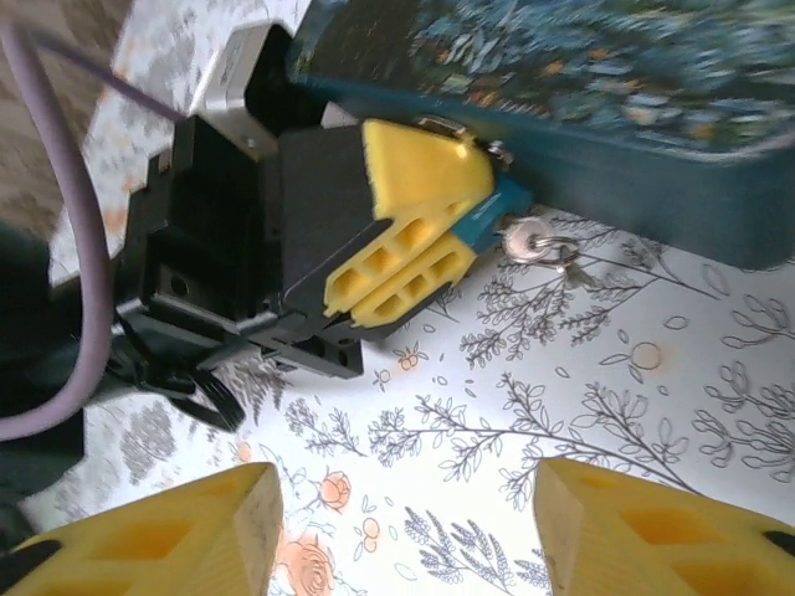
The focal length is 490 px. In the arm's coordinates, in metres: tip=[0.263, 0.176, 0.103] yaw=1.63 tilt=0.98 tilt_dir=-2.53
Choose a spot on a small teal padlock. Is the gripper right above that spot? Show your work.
Small teal padlock: at (482, 219)
Spot straight below the gripper: (571, 475)
Error right in the image ≈ 0.001 m
Error up in the image ≈ 0.073 m
Image right, in the arm's axes = (cos(yaw), sin(yaw)) = (cos(1.63), sin(1.63)) = (-0.059, 0.998)
Image up, in the arm's axes = (-sin(yaw), cos(yaw)) = (-0.998, -0.059)
Move = error right × image right + error up × image up = 0.001 × (-0.059, 0.998) + 0.073 × (-0.998, -0.059) = (-0.073, -0.003) m
Goal = tip + move = (0.263, 0.176) + (-0.073, -0.003) = (0.190, 0.173) m
Length of the move = √((-0.073)² + (-0.003)²) = 0.073 m
Lined up (within 0.02 m)? 0.073 ≥ 0.02, so no
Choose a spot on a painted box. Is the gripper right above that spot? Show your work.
Painted box: at (559, 99)
Spot straight below the gripper: (571, 475)
Error right in the image ≈ 0.036 m (measured in the arm's xy plane; from this camera angle, the point appears left of the landing spot)
Error up in the image ≈ 0.081 m
Image right, in the arm's axes = (cos(yaw), sin(yaw)) = (cos(1.63), sin(1.63)) = (-0.059, 0.998)
Image up, in the arm's axes = (-sin(yaw), cos(yaw)) = (-0.998, -0.059)
Move = error right × image right + error up × image up = 0.036 × (-0.059, 0.998) + 0.081 × (-0.998, -0.059) = (-0.083, 0.031) m
Goal = tip + move = (0.263, 0.176) + (-0.083, 0.031) = (0.180, 0.207) m
Length of the move = √((-0.083)² + 0.031²) = 0.089 m
Lined up (within 0.02 m)? 0.089 ≥ 0.02, so no
